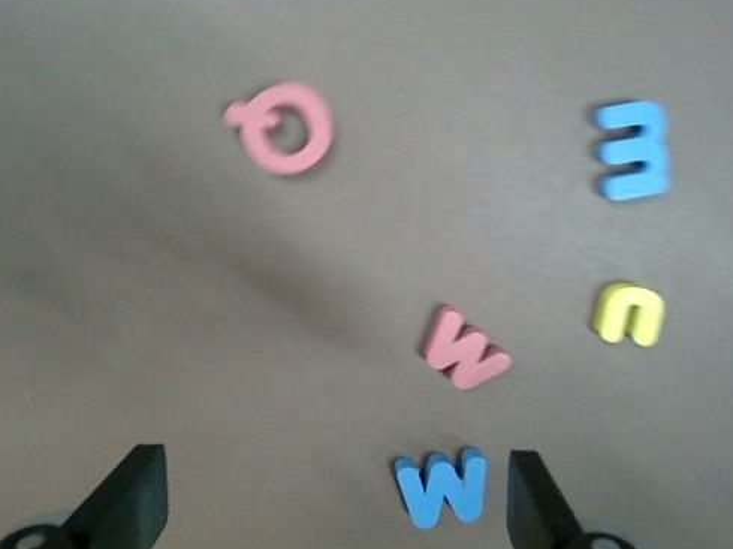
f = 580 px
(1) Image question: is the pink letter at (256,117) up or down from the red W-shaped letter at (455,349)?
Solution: up
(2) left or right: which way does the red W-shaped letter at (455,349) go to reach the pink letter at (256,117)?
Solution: left
